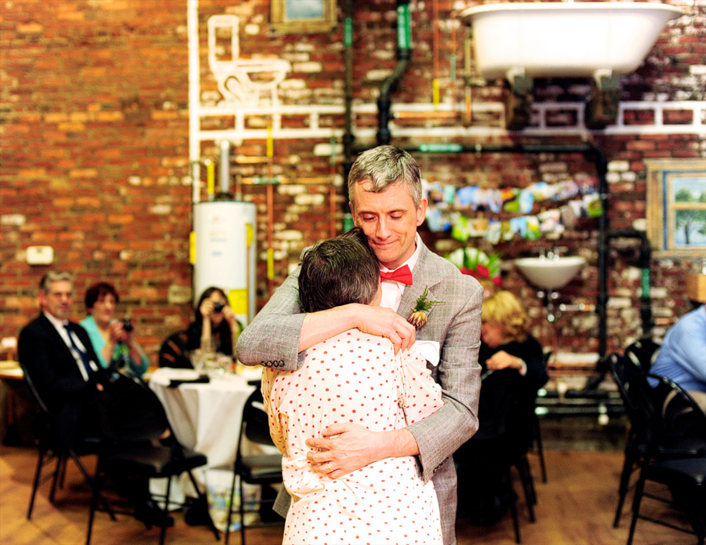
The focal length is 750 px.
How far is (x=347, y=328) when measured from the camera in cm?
145

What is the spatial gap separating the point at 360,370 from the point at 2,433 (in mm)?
5109

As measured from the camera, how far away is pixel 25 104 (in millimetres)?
5926

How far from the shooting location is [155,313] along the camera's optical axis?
19.2ft

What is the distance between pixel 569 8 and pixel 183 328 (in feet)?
11.9

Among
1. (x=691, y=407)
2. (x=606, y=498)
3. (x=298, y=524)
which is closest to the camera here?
(x=298, y=524)

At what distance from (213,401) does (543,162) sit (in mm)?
3193

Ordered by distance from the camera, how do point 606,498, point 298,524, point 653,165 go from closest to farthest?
point 298,524
point 606,498
point 653,165

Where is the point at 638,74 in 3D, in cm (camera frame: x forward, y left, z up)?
(557, -213, 148)

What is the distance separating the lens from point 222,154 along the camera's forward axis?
5590 mm

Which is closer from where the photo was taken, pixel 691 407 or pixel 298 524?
pixel 298 524

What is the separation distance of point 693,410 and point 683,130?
2793 millimetres

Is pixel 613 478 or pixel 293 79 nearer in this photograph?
pixel 613 478

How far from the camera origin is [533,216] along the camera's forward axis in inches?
217

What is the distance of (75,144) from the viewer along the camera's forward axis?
5902 millimetres

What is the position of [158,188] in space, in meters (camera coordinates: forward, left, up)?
(5.84, 1.53, 0.66)

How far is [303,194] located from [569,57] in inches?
84.3

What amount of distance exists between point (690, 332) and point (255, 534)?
7.82 ft

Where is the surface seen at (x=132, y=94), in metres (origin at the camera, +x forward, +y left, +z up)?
(5.83, 1.72, 1.39)

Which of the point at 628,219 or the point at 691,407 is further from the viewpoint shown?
the point at 628,219

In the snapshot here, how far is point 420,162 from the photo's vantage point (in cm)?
571

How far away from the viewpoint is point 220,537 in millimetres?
3668

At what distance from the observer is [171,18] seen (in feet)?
18.9
